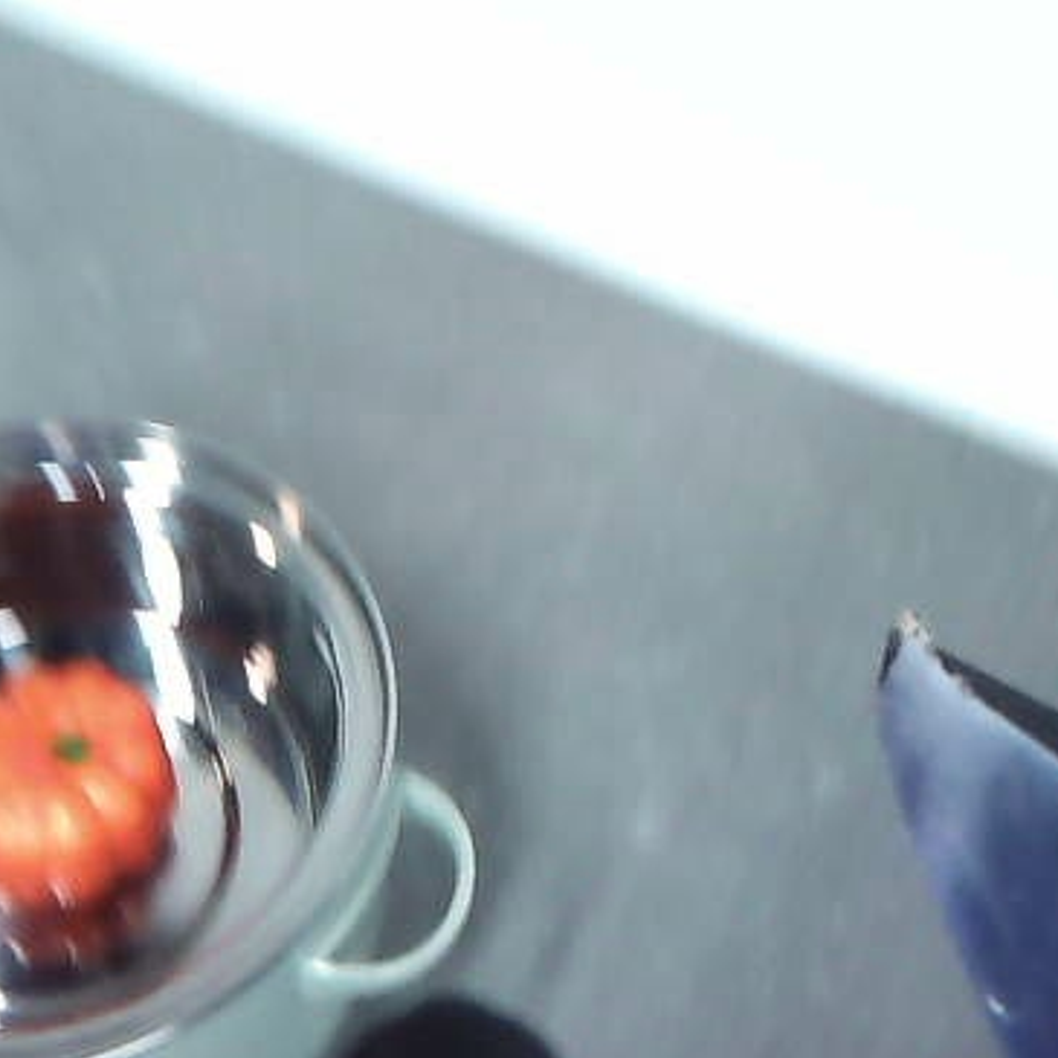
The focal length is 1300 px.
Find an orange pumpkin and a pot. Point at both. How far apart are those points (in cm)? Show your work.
Orange pumpkin: pixel (65, 798), depth ≈ 43.7 cm
Pot: pixel (360, 949), depth ≈ 40.9 cm
Difference in the image plane ≈ 10.7 cm
Depth difference = 43.7 - 40.9 = 2.8 cm
Distance = √(difference in the image plane² + depth difference²) = √(10.7² + 2.8²) = 11.1 cm
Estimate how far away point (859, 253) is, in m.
0.74
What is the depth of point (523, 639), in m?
0.63
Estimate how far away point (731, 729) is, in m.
0.60
